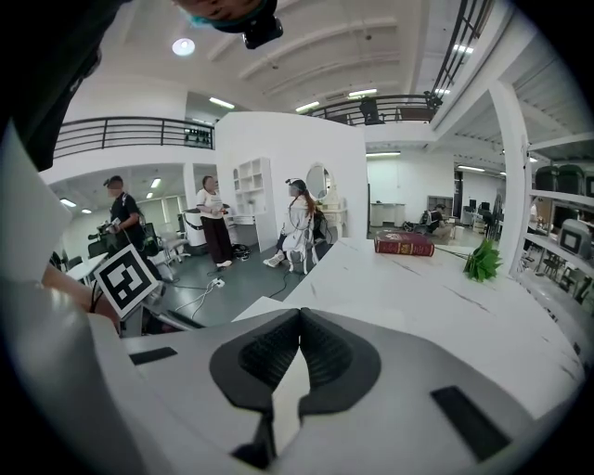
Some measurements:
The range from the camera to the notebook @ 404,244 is 46 cm.
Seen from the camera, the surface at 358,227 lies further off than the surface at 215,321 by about 113 cm.
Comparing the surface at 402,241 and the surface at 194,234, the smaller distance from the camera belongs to the surface at 402,241.
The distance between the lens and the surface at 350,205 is 233 cm.
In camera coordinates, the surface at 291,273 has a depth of 197 cm.
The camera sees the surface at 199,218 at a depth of 281 cm.
